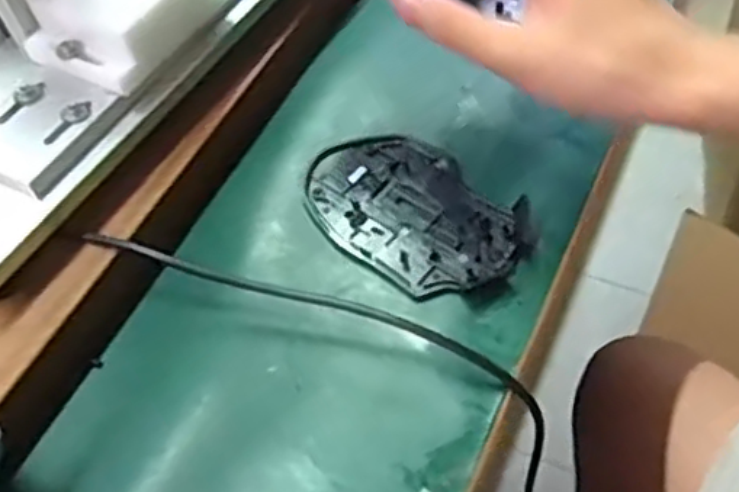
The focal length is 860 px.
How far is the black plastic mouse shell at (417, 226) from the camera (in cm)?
42.5
